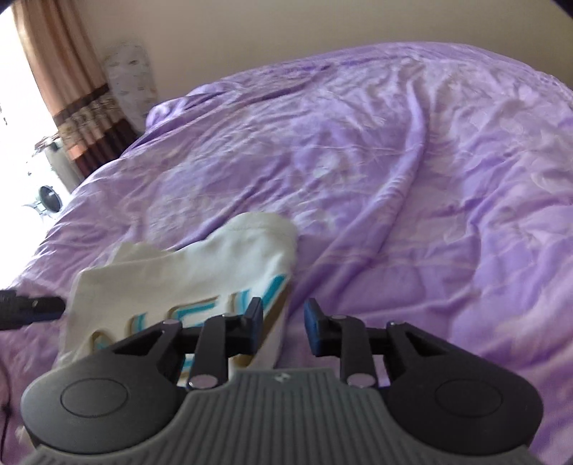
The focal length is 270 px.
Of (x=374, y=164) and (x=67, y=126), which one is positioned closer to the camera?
(x=374, y=164)

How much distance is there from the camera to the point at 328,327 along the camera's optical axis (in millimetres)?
93

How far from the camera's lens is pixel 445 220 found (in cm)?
23.0

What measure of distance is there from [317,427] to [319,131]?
0.440m

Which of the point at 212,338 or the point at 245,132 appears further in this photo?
the point at 245,132

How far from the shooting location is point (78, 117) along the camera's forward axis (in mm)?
1121

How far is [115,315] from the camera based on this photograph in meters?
0.232

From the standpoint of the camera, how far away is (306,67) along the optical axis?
811 millimetres

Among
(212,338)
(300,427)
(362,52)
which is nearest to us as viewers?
(300,427)

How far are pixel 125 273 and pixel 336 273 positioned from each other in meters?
0.225

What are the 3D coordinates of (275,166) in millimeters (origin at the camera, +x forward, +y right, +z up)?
(391, -11, 113)

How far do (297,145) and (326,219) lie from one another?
187 millimetres

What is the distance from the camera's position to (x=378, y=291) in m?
0.200

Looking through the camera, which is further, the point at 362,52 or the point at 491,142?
the point at 362,52

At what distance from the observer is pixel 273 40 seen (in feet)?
4.558

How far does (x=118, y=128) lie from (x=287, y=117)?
64.32 inches

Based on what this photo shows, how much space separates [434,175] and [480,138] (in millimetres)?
113

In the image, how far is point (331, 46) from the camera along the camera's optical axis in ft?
4.535

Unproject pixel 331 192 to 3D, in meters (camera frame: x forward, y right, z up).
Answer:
(0.315, 0.058, 0.059)

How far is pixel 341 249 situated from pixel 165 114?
80.8 centimetres

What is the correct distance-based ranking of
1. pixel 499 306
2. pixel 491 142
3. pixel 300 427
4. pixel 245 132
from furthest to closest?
1. pixel 245 132
2. pixel 491 142
3. pixel 499 306
4. pixel 300 427

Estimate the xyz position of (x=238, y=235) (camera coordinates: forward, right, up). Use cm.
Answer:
(25.5, -4.3, 0.5)

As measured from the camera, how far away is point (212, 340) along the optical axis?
7.6 centimetres
